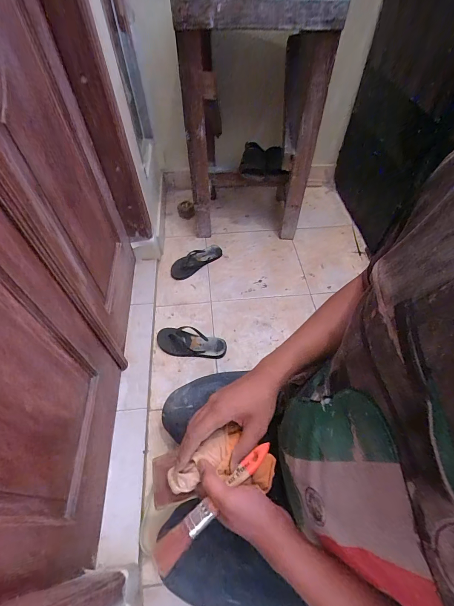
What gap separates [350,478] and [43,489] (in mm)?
529

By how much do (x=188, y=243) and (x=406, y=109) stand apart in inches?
38.67

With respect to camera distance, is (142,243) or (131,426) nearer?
(131,426)

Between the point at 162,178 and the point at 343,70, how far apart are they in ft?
3.03

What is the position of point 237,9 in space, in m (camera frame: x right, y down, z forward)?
(0.026, -0.766, 0.780)

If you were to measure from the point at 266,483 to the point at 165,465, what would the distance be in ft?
0.50

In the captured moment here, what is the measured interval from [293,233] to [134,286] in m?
0.74

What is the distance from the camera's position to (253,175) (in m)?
1.24

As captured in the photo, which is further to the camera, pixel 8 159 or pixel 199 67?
pixel 199 67

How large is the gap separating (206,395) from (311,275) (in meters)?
0.76

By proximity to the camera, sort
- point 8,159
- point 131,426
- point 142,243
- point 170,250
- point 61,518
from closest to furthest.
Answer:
point 8,159 < point 61,518 < point 131,426 < point 142,243 < point 170,250

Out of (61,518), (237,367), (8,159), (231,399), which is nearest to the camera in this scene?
(231,399)

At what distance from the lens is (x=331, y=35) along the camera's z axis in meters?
0.83

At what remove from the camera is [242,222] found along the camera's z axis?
1.45 m

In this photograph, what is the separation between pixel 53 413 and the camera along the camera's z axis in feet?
1.89

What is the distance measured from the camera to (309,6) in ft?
2.52

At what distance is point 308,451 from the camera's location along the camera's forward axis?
360 mm

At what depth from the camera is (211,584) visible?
51.4 centimetres

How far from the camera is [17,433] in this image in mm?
476

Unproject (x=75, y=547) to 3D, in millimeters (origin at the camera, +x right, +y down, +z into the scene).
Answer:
(-328, 529, 646)

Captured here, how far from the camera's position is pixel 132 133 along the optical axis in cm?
120.4

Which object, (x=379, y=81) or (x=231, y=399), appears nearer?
(x=231, y=399)

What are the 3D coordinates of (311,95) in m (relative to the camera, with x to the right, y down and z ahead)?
(0.264, -0.648, 0.934)
